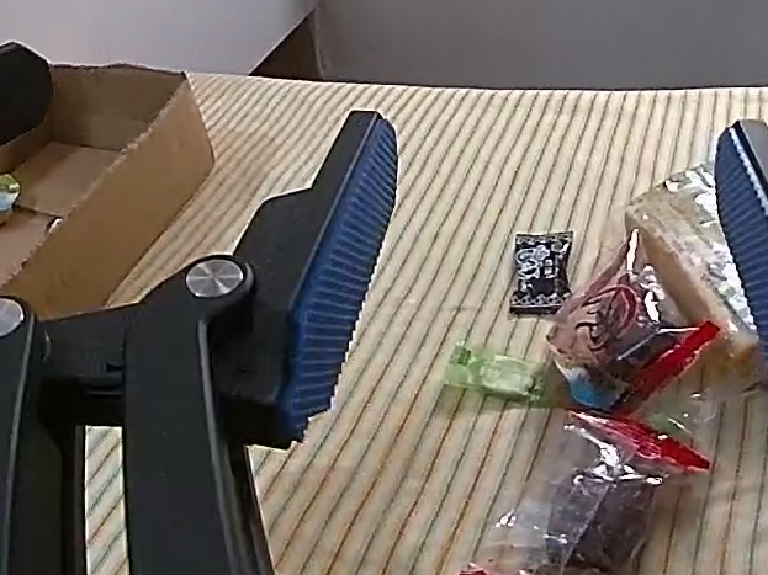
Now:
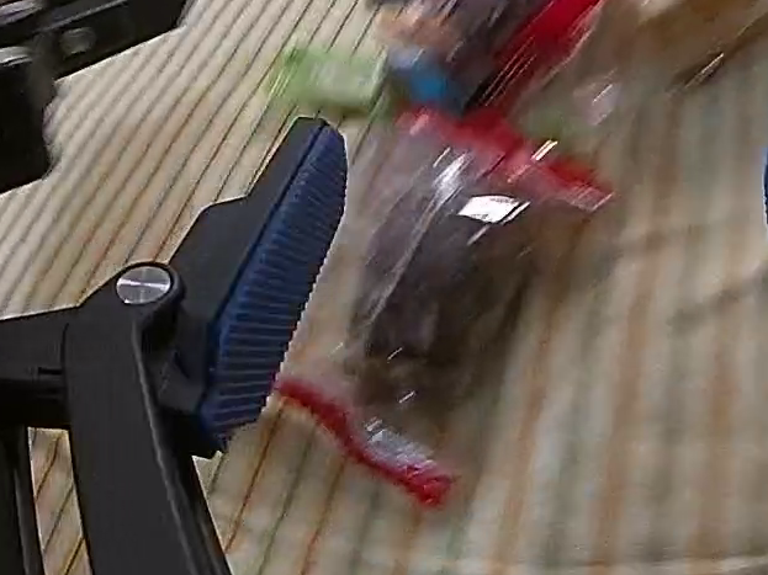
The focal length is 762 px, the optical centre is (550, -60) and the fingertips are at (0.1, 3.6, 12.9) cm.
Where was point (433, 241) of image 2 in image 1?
[607, 498]
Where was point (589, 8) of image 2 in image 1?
[699, 347]
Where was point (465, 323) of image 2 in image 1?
[625, 546]
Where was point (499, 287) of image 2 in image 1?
[645, 524]
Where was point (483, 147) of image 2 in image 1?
[626, 437]
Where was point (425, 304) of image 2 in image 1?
[600, 535]
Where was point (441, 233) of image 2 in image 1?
[615, 495]
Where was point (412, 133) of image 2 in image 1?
[582, 428]
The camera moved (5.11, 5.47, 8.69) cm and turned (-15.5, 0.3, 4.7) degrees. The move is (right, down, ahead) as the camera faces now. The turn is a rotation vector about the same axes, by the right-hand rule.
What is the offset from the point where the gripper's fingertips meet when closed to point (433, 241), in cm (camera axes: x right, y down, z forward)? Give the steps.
In image 1: (607, 498)
Lens distortion: too large to triangulate
Depth by eye ≈ 13.6 cm
Right of the camera ≈ -2.2 cm
Down from the camera ≈ 5.8 cm
Offset = (right, down, depth) - fingertips = (-2.2, 5.8, 13.6) - (0.1, 3.6, 12.9) = (-2.3, 2.2, 0.7) cm
Between the fingers? no
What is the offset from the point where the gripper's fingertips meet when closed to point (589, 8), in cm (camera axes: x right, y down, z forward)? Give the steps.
In image 1: (699, 347)
Lens distortion: too large to triangulate
Depth by eye ≈ 18.1 cm
Right of the camera = (x - centre x) * depth / focal length = (589 - 550) * 18.1 / 762 = 0.9 cm
Down from the camera = (y - centre y) * depth / focal length = (8 - (-60)) * 18.1 / 762 = 1.6 cm
Offset = (right, down, depth) - fingertips = (0.9, 1.6, 18.1) - (0.1, 3.6, 12.9) = (0.8, -2.0, 5.2) cm
Between the fingers? no
